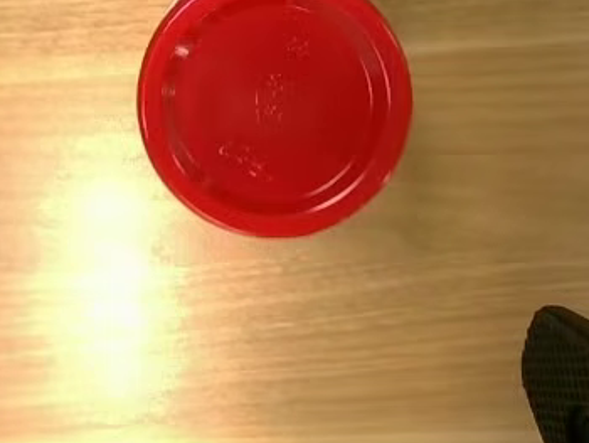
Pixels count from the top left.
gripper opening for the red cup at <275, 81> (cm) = 6.4
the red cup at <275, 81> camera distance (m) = 0.148
